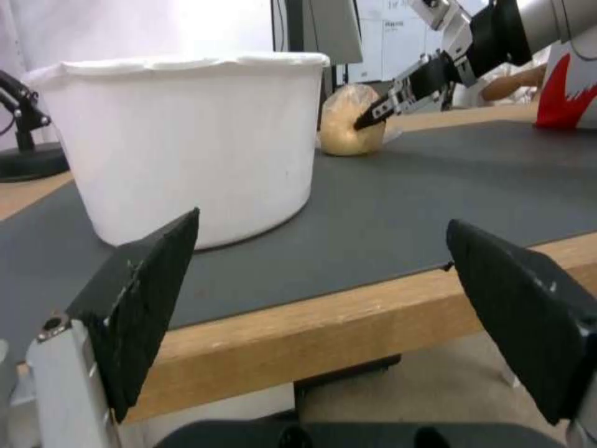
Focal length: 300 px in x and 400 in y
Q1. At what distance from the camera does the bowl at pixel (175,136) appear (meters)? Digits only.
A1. 0.195

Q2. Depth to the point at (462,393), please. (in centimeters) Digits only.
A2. 112.3

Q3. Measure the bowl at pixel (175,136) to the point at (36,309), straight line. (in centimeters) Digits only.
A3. 11.5

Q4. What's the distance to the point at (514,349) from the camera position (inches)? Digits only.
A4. 3.5

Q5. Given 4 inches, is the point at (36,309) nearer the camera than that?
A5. no

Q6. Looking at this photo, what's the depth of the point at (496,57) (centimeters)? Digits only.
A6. 31.8

